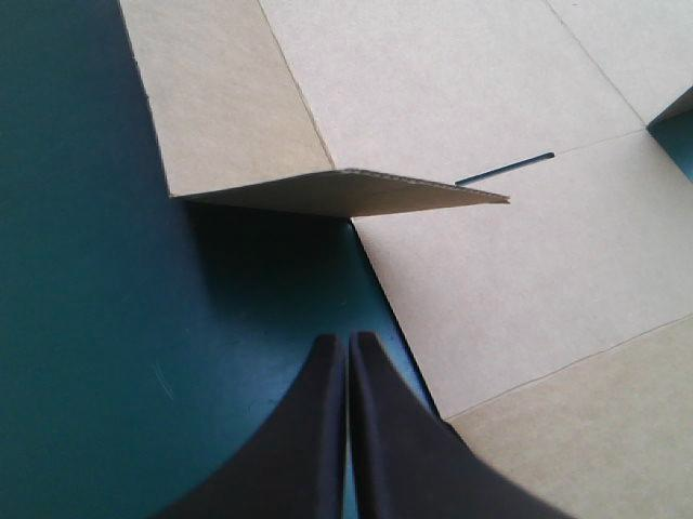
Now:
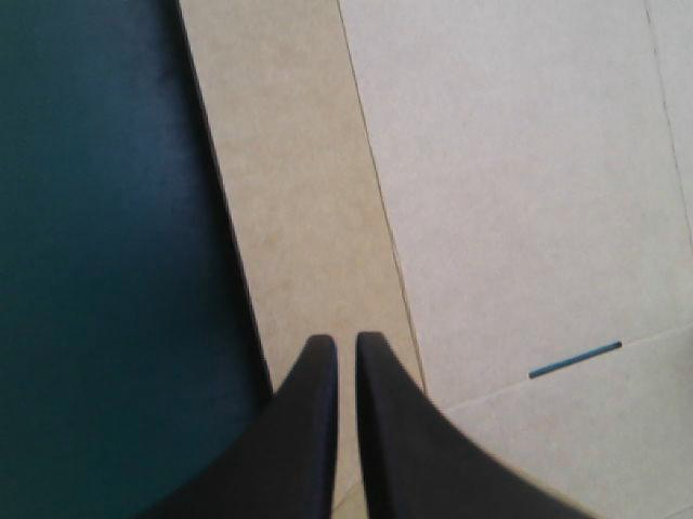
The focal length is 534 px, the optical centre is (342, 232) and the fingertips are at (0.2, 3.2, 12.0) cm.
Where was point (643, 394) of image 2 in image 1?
[596, 195]
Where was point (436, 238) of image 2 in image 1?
[341, 87]
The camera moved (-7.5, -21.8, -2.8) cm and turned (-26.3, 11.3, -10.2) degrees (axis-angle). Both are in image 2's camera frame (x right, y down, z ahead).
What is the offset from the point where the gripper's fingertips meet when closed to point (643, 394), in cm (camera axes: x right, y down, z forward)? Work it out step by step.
Same point in image 1: (596, 195)
Lens distortion: small
With the camera's turn undone = (596, 195) rotated by (26.3, -11.3, 10.2) degrees = (524, -23)
Disparity in y = -23 - 394 = -417 px
Pixels from centre = -23 - 232 = -255 px
Depth = (focal length · move down - pixels from centre · move ahead) / disparity = (534 · (-21.8) - (-255) · (-2.8)) / (-417) = (-11641.2 - 714) / (-417) = -12355.2 / (-417) = 29.6 cm
Right of the camera ≈ 16.5 cm
Down from the camera ≈ 8.8 cm
Offset = (right, down, depth) - fingertips = (16.5, 8.8, 29.6) - (0.2, 3.2, 12.0) = (16.3, 5.6, 17.6) cm
Would the fingertips close on that exact spot? no
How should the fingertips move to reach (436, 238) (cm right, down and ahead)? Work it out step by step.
Same point in image 1: (341, 87)
Lens distortion: small
With the camera's turn undone = (341, 87) rotated by (26.3, -11.3, 10.2) degrees = (278, -254)
Disparity in y = -254 - 238 = -492 px
Pixels from centre = -254 - 232 = -486 px
Depth = (focal length · move down - pixels from centre · move ahead) / disparity = (534 · (-21.8) - (-486) · (-2.8)) / (-492) = (-11641.2 - 1360.8) / (-492) = -13002 / (-492) = 26.4 cm
Right of the camera = (x - centre x) · depth / focal length = (436 - 342) · 26.4 / 534 = 4.6 cm
Down from the camera = (y - centre y) · depth / focal length = (238 - 232) · 26.4 / 534 = 0.3 cm
Offset = (right, down, depth) - fingertips = (4.6, 0.3, 26.4) - (0.2, 3.2, 12.0) = (4.4, -2.9, 14.4) cm
Would the fingertips close on that exact spot? no
